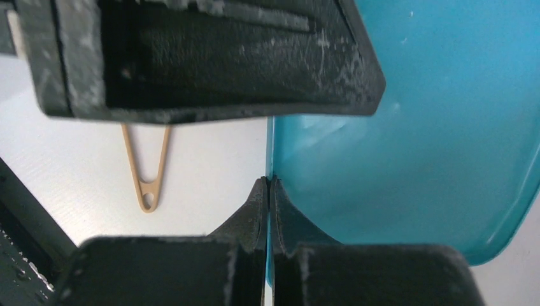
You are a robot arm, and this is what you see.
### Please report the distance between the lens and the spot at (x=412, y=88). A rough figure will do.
Around 14 cm

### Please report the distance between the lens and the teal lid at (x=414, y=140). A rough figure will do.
Around 16 cm

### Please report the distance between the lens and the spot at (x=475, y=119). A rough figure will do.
Around 16 cm

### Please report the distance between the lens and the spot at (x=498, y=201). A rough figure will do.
Around 19 cm

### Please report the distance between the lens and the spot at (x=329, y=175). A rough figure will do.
Around 16 cm

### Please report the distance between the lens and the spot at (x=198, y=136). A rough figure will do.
Around 34 cm

